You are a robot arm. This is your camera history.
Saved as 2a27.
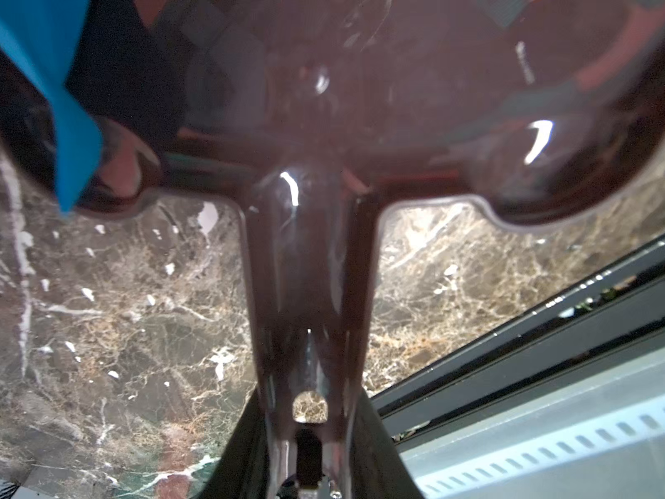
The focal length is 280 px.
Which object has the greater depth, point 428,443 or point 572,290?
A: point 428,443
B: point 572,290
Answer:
A
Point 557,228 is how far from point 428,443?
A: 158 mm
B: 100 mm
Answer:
A
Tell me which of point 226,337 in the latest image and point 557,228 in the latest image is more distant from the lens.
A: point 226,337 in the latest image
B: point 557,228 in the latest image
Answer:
A
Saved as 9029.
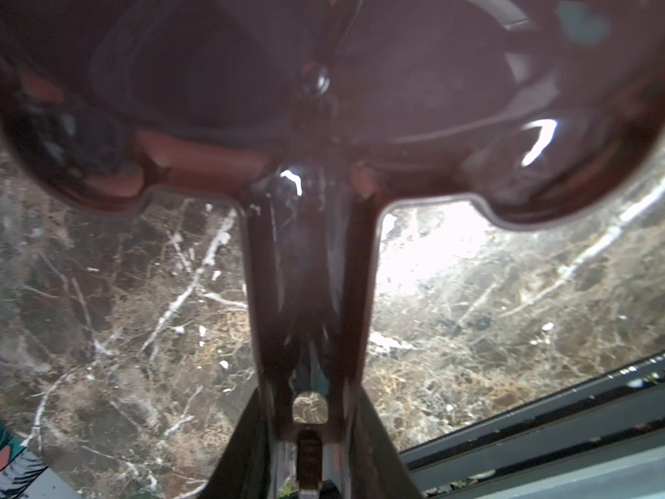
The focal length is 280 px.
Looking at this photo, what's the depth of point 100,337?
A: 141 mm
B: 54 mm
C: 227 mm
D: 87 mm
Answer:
C
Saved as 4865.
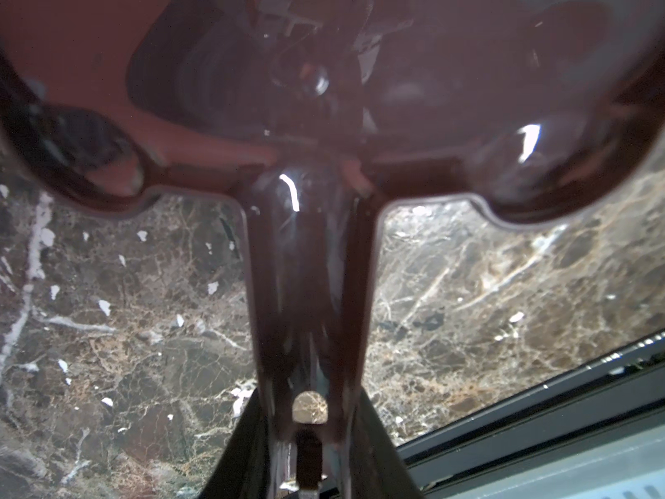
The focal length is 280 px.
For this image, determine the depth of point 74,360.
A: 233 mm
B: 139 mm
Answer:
B
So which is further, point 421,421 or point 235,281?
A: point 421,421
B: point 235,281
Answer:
A
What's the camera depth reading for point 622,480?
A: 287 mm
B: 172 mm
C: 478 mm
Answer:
B
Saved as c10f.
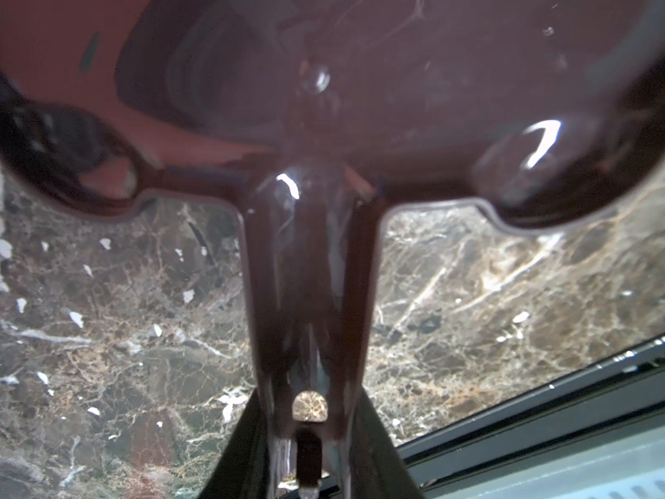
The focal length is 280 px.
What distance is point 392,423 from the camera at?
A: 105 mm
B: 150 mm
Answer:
B
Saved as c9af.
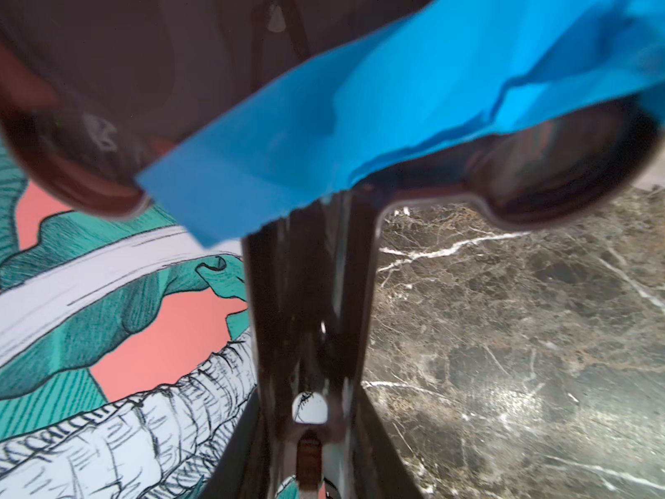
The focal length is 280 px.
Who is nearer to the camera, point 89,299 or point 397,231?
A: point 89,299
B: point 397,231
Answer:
A
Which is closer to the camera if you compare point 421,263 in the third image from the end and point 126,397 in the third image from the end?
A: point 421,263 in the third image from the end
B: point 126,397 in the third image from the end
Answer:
A
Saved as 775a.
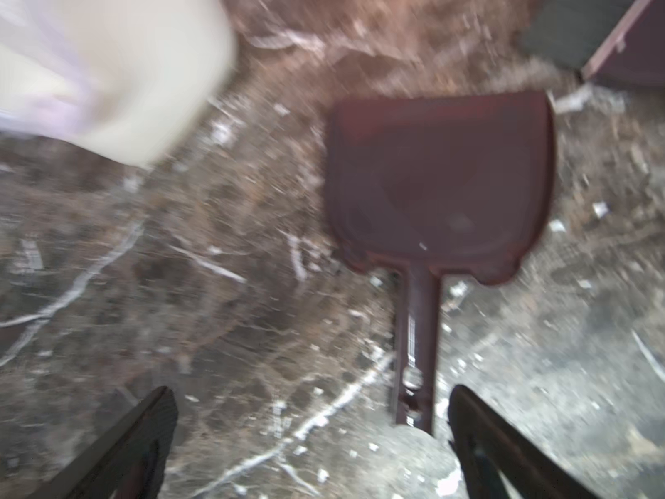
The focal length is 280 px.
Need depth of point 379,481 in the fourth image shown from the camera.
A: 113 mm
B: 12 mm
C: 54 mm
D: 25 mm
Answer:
C
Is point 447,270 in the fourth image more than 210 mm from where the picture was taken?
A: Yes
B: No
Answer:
B
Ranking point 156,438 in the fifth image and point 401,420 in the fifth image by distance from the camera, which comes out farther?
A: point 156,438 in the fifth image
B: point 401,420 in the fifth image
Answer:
B
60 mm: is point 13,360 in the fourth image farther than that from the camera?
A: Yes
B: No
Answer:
A
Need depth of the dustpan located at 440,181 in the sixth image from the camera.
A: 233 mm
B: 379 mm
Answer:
A
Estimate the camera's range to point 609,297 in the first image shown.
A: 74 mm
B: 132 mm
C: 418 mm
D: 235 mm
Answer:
B
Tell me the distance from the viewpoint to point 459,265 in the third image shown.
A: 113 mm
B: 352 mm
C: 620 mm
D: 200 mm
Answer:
A
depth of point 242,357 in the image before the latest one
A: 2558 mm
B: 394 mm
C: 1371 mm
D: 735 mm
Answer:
B
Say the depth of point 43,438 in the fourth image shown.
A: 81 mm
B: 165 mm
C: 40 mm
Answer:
B
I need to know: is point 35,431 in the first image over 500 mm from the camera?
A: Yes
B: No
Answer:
B
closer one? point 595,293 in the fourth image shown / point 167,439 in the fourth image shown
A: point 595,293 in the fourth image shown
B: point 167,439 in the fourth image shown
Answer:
A
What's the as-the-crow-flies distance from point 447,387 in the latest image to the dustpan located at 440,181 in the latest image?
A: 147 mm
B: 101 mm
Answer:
A
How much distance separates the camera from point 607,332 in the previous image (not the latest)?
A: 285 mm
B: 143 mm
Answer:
A
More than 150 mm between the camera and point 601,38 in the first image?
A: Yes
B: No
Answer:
B
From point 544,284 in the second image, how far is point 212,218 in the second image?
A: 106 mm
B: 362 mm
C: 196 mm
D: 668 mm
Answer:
C
